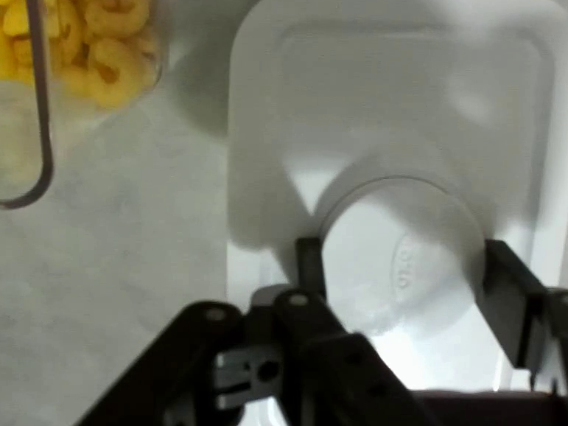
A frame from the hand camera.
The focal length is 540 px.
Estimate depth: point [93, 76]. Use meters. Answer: 0.281 m
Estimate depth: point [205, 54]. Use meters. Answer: 0.321 m
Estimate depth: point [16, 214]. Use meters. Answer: 0.386 m
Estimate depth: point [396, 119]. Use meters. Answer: 0.161 m
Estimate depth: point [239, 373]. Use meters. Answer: 0.115 m
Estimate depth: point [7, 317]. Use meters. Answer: 0.429 m
